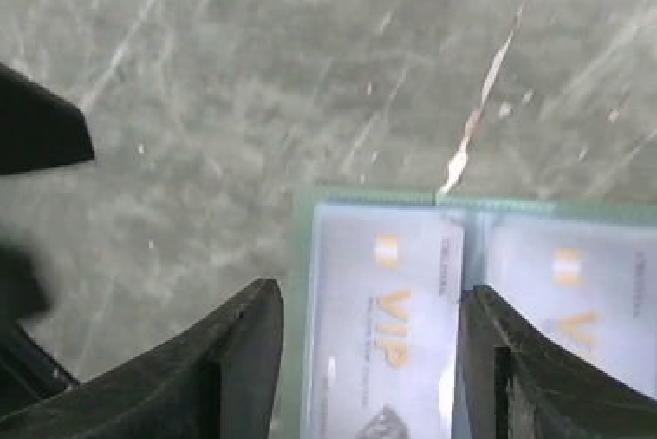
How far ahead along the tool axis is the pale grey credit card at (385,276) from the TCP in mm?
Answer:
52 mm
